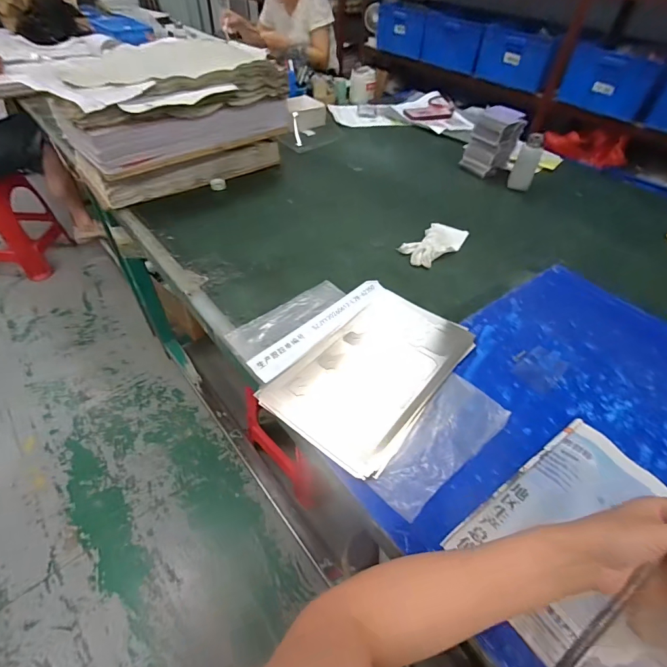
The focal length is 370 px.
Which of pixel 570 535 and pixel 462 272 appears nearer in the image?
pixel 570 535

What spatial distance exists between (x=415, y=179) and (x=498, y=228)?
262 mm

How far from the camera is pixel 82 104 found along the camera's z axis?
0.657 meters

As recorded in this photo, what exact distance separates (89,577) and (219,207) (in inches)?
41.85

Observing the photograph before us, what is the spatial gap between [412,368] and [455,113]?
1196 millimetres

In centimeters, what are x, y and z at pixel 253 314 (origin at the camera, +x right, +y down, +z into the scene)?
(-13.7, -3.2, 64.1)

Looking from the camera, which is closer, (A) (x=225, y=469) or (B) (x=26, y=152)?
(A) (x=225, y=469)

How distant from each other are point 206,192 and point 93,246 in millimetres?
1368

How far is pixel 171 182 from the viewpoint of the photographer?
884 mm

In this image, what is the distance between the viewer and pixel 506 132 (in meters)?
0.940

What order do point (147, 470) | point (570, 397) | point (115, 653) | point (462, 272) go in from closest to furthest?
point (570, 397)
point (462, 272)
point (115, 653)
point (147, 470)

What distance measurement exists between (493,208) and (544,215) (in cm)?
12.0

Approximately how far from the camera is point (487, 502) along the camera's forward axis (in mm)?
432

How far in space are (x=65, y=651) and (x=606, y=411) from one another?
131.1 cm

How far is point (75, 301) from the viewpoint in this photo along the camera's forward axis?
1.765 meters

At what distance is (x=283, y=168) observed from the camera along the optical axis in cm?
102.8

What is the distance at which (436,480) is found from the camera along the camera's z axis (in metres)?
0.441

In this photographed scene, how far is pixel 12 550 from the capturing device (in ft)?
3.440

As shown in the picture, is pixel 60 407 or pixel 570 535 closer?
pixel 570 535

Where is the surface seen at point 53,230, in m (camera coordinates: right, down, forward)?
(-1.452, -0.531, 1.958)

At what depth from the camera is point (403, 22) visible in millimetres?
2250

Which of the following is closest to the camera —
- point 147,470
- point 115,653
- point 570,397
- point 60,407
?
point 570,397

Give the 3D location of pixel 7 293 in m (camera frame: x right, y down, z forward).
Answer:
(-1.554, -0.188, 1.783)
